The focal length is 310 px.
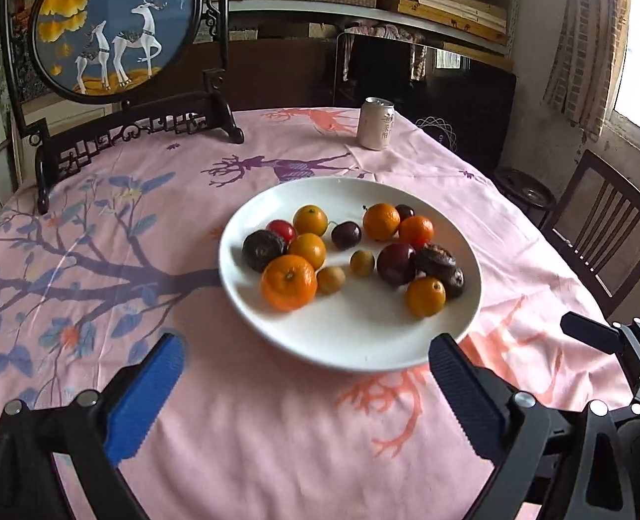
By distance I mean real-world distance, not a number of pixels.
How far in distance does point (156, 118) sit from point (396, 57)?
1.003m

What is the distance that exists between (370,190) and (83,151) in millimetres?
481

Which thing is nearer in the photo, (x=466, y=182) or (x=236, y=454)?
(x=236, y=454)

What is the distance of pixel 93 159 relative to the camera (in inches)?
16.74

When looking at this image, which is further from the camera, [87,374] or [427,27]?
[427,27]

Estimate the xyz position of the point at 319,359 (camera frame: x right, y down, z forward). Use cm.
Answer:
(0.0, 6.6, 19.5)

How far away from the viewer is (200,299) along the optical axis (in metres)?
0.258

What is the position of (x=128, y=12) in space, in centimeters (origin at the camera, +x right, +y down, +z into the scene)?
(-29.6, -38.7, 28.6)

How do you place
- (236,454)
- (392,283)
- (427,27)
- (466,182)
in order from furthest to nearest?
(427,27) > (466,182) > (392,283) > (236,454)

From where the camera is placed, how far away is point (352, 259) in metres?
0.287

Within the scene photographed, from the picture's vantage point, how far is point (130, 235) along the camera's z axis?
0.307 metres

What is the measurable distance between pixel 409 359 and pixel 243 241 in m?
0.188

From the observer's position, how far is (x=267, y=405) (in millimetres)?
201

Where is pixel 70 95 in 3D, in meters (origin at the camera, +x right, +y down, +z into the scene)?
(-0.388, -0.254, 0.303)

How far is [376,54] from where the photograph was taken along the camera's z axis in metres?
0.993

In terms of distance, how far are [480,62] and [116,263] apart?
154.7 centimetres

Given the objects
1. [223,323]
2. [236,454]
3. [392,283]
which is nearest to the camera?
[236,454]

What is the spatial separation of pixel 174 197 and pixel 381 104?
0.383m

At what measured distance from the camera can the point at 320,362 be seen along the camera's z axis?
0.637ft

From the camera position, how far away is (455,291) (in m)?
0.267

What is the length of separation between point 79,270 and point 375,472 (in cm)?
34.5

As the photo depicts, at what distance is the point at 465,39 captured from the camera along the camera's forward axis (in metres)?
1.062

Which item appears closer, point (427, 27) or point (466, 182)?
point (466, 182)
